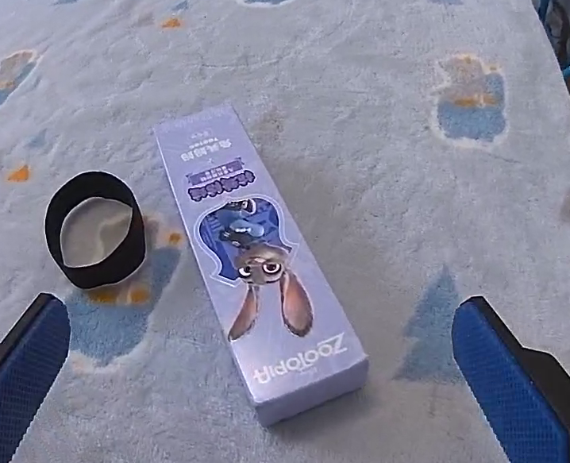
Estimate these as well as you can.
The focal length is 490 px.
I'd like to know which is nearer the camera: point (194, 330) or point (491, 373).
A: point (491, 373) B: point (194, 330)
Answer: A
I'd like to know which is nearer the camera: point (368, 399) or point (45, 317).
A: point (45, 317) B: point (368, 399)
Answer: A
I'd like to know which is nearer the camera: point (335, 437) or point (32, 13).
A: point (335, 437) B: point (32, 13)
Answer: A
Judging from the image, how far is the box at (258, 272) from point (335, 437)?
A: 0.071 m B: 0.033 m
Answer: A
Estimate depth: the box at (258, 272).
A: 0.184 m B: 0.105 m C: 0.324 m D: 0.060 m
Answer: A
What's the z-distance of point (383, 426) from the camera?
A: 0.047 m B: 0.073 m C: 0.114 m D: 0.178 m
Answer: D
